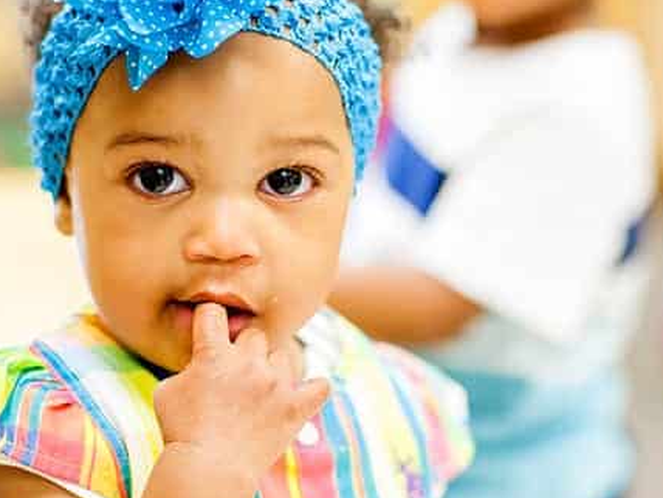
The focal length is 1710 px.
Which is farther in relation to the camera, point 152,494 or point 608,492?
point 608,492

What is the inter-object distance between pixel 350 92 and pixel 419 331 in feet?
1.32

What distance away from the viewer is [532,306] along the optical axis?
1.17 m

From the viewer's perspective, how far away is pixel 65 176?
80 cm

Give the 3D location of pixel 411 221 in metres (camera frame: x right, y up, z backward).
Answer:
(0.06, 0.02, -1.23)

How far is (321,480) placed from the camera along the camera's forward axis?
0.80 metres

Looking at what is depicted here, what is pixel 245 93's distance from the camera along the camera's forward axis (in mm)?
725

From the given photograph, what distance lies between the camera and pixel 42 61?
77cm

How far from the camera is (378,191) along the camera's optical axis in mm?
1284

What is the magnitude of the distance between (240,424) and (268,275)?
71 millimetres

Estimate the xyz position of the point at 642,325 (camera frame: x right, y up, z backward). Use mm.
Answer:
(545, -133, -3006)

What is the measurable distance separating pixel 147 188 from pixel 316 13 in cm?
11

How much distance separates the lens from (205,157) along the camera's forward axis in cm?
73

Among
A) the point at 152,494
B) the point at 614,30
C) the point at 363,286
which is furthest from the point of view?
the point at 614,30

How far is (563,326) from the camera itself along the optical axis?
1.18 meters

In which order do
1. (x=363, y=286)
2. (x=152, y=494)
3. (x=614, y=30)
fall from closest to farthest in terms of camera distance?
(x=152, y=494) < (x=363, y=286) < (x=614, y=30)

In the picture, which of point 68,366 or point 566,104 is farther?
point 566,104

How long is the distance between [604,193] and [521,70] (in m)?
0.11

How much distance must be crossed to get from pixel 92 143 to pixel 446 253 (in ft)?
1.49

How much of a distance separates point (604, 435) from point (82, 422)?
0.65 meters

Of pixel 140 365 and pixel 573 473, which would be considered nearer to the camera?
pixel 140 365

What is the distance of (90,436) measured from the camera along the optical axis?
734mm

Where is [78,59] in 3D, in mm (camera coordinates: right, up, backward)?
(-109, 81, -736)
